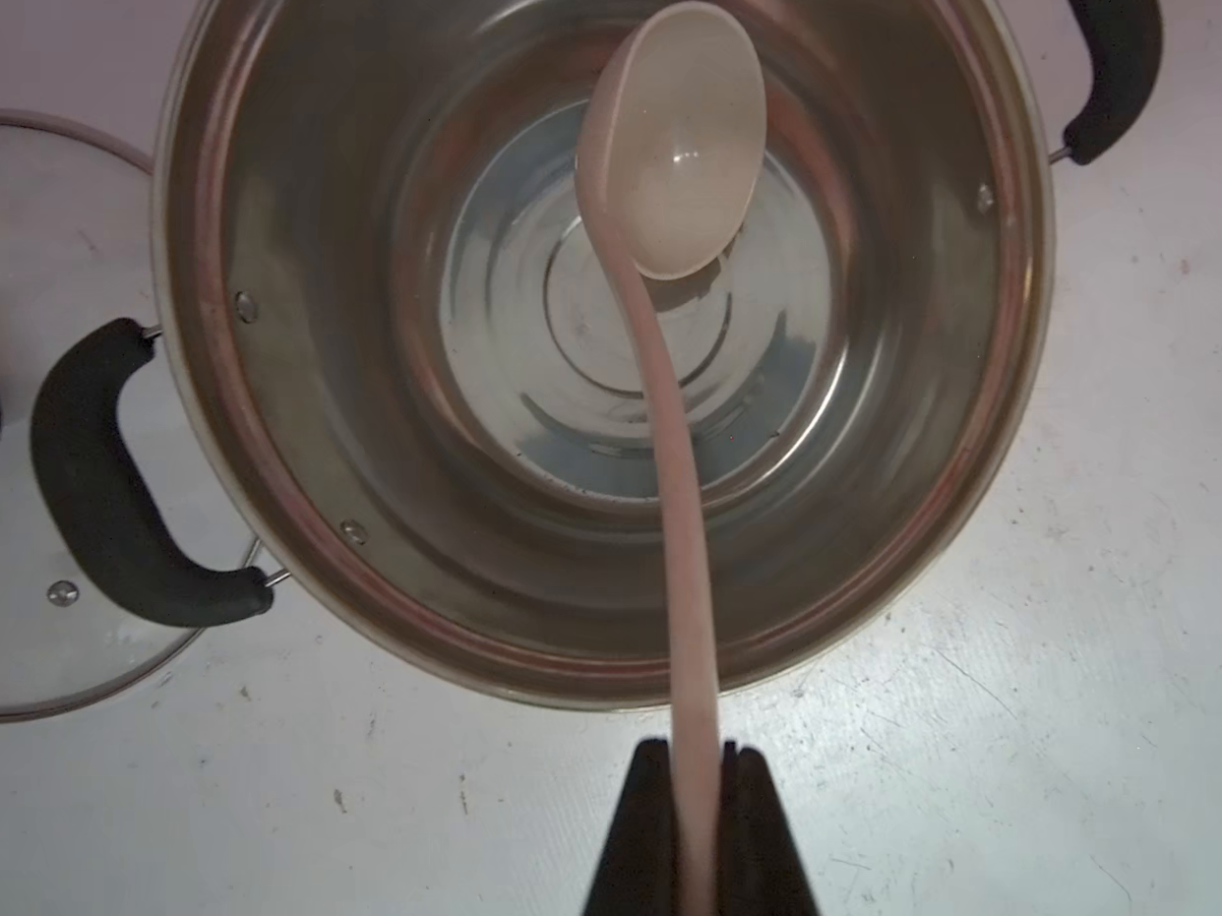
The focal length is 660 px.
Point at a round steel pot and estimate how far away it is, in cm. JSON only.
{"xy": [390, 320], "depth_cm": 26.7}
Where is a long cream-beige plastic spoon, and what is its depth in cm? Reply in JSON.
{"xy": [672, 144], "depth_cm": 24.6}
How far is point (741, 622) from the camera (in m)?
0.22
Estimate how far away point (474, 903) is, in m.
0.31
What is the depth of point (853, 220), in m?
0.30
